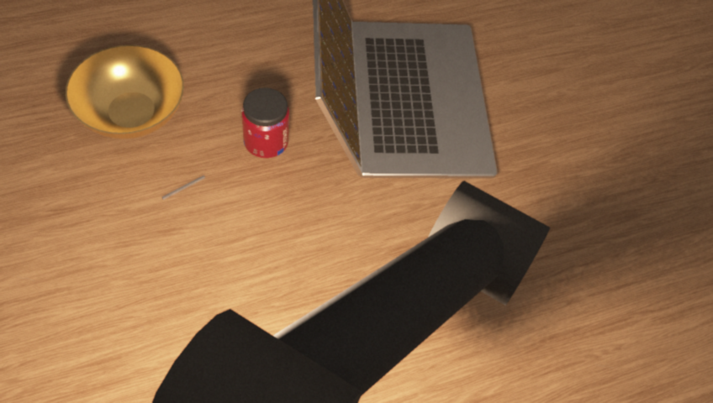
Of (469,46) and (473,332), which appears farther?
(469,46)

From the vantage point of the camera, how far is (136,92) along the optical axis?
1275 millimetres

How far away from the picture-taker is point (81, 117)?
119.9 centimetres

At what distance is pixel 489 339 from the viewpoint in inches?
43.37

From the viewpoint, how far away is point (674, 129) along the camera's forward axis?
53.12 inches

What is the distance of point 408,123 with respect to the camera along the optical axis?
128.3cm

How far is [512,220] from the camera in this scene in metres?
0.670

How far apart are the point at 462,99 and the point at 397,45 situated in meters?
0.167

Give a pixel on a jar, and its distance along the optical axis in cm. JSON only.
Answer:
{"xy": [265, 122], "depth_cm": 114.9}

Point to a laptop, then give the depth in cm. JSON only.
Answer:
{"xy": [402, 96], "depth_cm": 131.4}

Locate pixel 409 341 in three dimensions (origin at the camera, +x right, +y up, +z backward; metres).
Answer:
(0.037, -0.098, -0.515)

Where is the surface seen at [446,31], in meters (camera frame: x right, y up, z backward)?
(0.174, 0.327, -1.409)

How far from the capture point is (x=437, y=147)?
126.3 centimetres

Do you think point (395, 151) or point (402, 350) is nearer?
point (402, 350)

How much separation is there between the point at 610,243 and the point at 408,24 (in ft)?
1.827

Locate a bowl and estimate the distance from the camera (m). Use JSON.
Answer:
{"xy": [124, 91], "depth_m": 1.274}

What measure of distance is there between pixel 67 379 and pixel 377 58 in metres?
0.756

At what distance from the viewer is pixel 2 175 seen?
117.0 centimetres

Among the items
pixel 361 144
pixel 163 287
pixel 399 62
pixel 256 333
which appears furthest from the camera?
pixel 399 62

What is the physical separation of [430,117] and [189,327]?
0.549 metres
